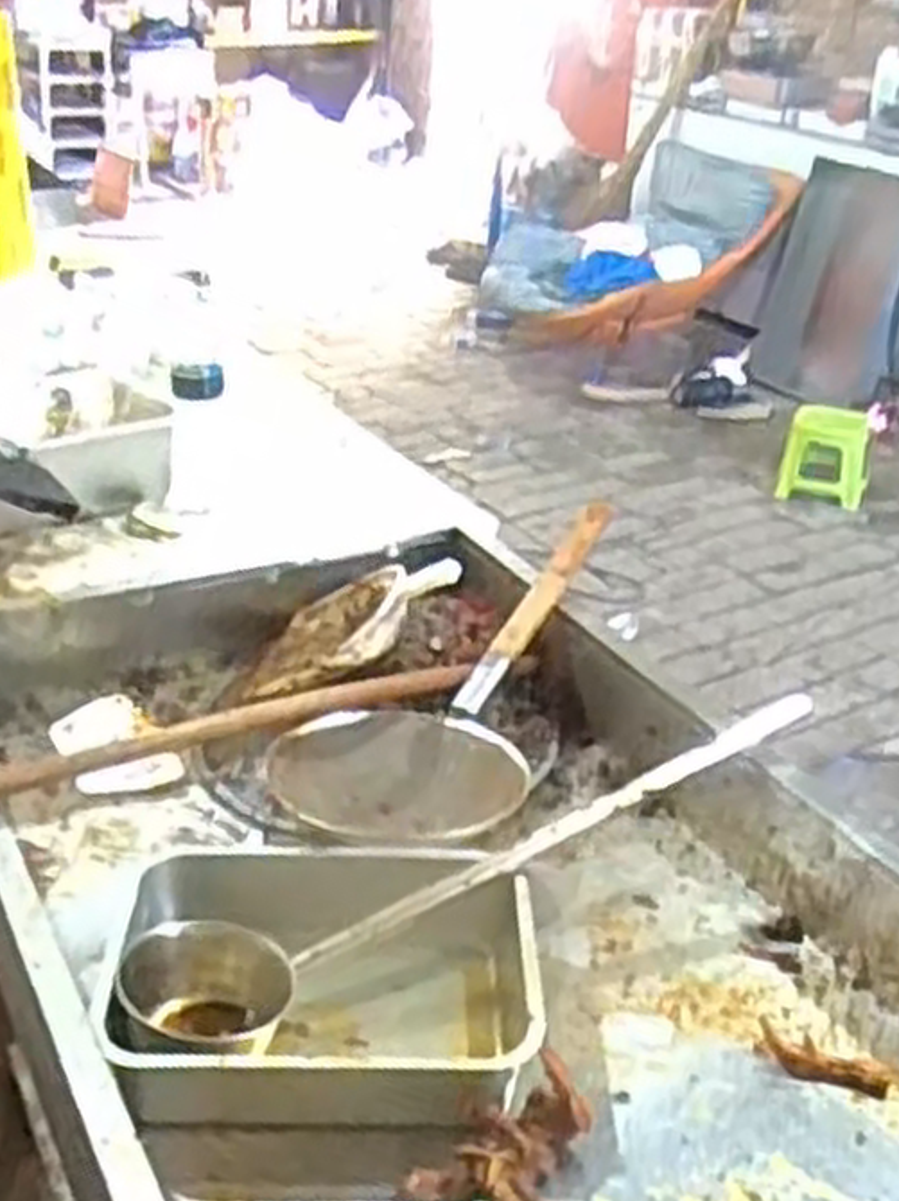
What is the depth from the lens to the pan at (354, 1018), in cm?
131.3
